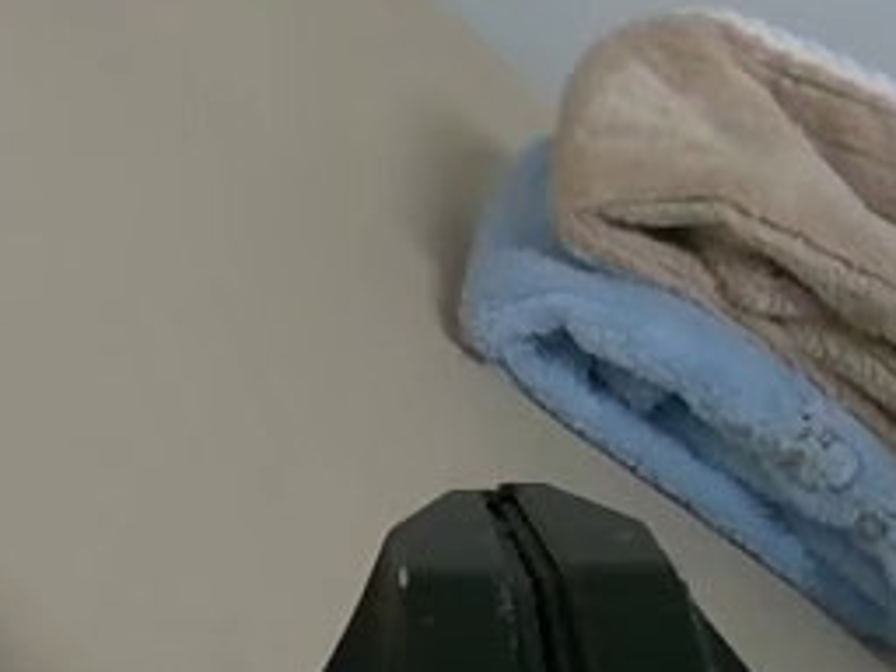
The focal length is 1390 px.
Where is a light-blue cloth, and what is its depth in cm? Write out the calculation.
Location: (635, 365)
Opposite edges: (683, 501), (797, 373)
Apparent size = √((797 - 683)² + (501 - 373)²) = 171 px
Real size ≈ 4.2 cm
Depth = focal length · real size / apparent size = 1390 · 4.2 / 171 = 34.1 cm
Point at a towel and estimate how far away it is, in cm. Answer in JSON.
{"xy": [757, 180], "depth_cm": 33.4}
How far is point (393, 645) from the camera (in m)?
0.071
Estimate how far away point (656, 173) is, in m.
0.336
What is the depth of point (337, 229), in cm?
33.9
